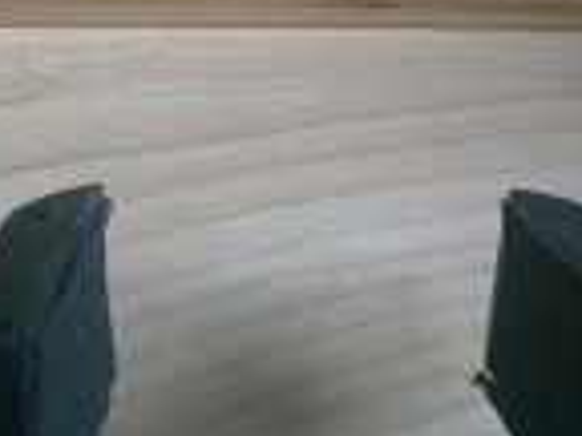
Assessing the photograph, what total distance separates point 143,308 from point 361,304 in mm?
35

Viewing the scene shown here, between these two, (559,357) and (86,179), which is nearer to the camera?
(559,357)

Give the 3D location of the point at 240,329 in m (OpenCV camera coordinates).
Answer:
(-0.008, 0.016, 0.127)

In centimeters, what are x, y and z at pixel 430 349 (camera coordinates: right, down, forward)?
(2.1, 2.0, 13.8)

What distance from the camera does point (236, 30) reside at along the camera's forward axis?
166mm

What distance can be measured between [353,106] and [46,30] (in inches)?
2.26

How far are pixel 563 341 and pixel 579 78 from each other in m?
0.12

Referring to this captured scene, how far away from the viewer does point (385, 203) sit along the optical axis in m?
0.15

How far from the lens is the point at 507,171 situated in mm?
171

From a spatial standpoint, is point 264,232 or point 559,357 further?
point 264,232

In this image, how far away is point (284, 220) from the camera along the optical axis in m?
0.14

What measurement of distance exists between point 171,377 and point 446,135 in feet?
0.26

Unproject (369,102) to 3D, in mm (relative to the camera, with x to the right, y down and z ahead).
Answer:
(15, -22, 168)

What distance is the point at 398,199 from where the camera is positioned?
155 millimetres

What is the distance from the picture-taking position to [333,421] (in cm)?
12.4

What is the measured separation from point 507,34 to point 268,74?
0.07m

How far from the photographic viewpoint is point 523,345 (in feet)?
0.32

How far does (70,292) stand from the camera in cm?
7.9

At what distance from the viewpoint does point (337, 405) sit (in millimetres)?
126

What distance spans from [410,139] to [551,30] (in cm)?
6.2
